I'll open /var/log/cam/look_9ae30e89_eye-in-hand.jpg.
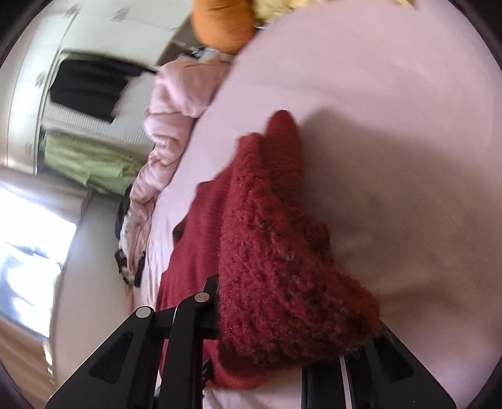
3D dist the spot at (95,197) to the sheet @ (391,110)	81.0 inches.
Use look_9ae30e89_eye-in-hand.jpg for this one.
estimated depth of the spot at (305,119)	7.3 inches.
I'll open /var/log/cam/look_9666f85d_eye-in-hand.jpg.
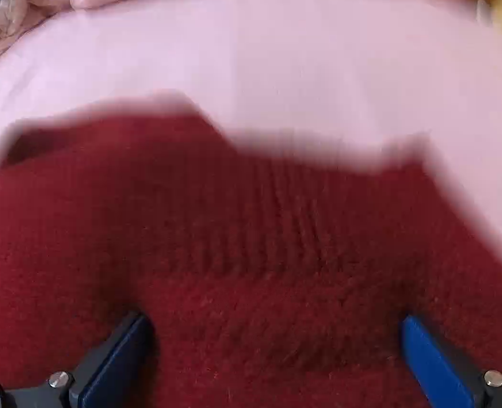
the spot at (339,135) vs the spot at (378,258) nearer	The spot at (378,258).
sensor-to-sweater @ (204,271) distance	4.3 inches.
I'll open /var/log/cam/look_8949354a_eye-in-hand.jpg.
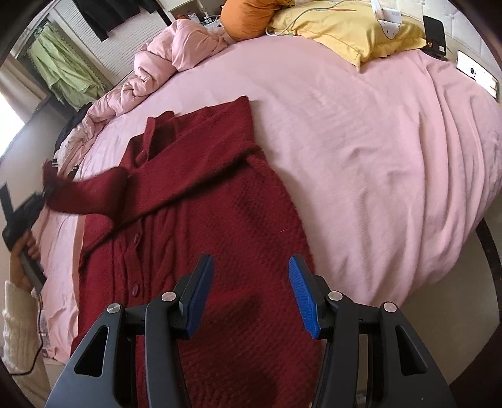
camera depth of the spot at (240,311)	6.9 inches.
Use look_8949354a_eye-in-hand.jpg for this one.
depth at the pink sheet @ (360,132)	8.8 inches.
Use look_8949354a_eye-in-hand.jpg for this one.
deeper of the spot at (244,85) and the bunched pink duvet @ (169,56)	The bunched pink duvet @ (169,56).
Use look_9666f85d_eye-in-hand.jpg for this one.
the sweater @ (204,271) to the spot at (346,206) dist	2.6 inches.
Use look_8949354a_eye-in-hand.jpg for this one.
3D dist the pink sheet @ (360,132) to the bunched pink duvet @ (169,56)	32.7 inches.
